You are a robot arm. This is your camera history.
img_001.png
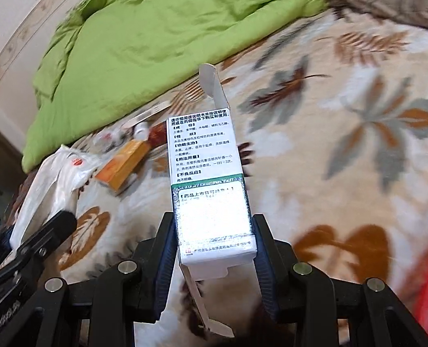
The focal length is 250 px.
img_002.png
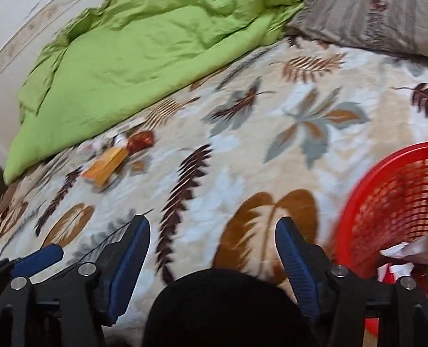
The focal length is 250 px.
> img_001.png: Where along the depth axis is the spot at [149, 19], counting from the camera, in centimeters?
63cm or so.
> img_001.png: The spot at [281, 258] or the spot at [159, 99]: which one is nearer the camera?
That would be the spot at [281, 258].
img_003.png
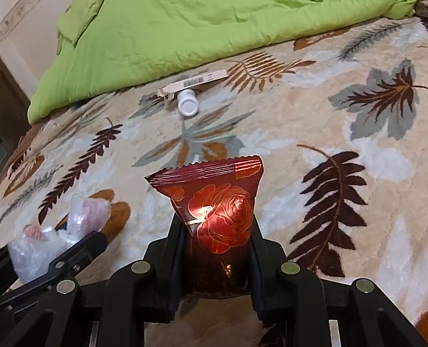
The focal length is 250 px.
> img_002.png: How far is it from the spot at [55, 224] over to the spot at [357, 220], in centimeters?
It's about 53cm.
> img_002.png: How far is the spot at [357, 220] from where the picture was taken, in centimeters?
21cm or so.
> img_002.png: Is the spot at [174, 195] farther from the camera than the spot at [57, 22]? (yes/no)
No
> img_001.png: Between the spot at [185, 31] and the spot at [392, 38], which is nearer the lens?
The spot at [392, 38] is in front.
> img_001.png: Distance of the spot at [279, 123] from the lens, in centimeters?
32cm, roughly.
